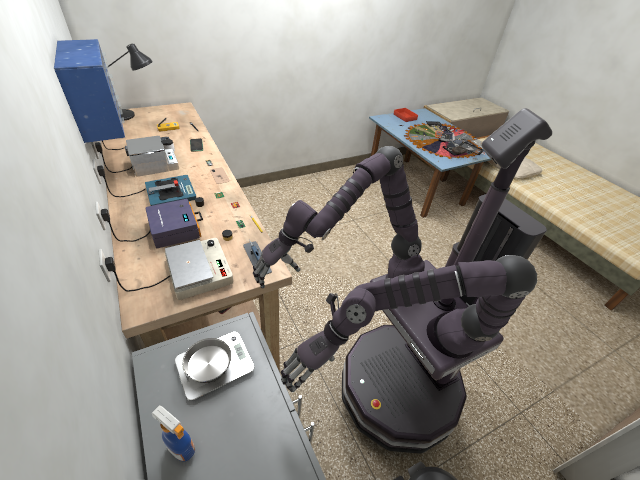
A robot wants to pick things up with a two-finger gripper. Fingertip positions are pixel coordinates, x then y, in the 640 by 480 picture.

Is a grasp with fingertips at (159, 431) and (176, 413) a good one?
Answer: Yes

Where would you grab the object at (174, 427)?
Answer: [[162, 432], [178, 415]]

